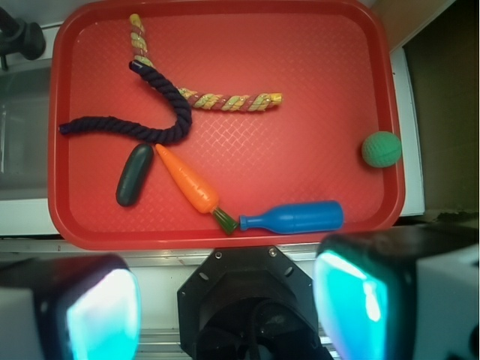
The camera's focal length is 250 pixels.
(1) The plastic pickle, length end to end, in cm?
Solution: Estimated 7.1 centimetres.
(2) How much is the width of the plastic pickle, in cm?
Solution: 2.5 centimetres
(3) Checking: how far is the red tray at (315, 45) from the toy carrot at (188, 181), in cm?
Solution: 22.7 centimetres or so.
